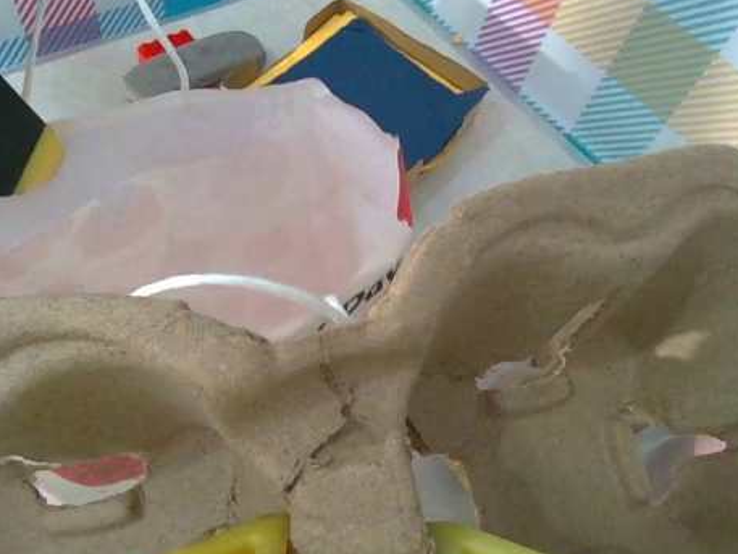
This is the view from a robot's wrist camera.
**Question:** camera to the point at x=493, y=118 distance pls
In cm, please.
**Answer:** 76.7 cm

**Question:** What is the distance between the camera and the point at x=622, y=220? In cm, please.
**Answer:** 9.7 cm

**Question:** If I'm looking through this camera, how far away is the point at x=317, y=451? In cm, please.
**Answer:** 8.1 cm

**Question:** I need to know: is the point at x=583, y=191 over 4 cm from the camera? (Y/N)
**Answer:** Y

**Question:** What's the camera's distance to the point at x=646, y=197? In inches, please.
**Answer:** 3.8 in

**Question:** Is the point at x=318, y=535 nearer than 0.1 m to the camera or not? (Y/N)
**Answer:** Y

